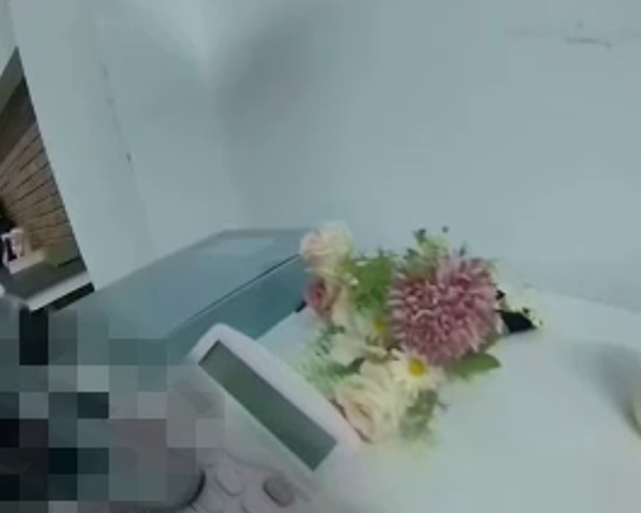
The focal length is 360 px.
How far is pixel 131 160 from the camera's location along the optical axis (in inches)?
22.38

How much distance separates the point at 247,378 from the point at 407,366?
97 millimetres

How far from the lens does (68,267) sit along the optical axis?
3.721 ft

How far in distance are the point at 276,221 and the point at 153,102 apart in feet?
0.957

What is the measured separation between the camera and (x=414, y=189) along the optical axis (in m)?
0.526

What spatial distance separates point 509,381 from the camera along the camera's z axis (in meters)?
0.264

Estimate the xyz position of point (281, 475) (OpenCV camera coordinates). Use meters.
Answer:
(-0.018, 0.106, 0.156)

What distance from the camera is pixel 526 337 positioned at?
0.326 meters

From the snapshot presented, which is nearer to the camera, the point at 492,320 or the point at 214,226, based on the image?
the point at 492,320

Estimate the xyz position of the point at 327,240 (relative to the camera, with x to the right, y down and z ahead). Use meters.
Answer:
(0.005, -0.011, 0.256)

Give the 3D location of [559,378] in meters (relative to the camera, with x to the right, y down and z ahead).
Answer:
(0.196, 0.085, 0.260)

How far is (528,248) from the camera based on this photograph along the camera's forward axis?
17.86 inches

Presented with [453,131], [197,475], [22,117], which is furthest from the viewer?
[22,117]

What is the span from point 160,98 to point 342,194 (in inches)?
13.55

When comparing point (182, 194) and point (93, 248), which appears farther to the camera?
point (93, 248)

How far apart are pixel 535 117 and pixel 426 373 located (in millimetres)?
365

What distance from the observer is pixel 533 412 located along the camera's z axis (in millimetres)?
226

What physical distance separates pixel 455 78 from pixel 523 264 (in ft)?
0.805

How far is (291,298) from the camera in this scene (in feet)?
1.386

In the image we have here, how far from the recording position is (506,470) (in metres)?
0.181

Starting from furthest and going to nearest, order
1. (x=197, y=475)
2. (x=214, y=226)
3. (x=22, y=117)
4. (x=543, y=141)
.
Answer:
(x=22, y=117), (x=214, y=226), (x=543, y=141), (x=197, y=475)

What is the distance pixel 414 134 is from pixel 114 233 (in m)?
0.563

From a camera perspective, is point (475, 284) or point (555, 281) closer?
point (475, 284)
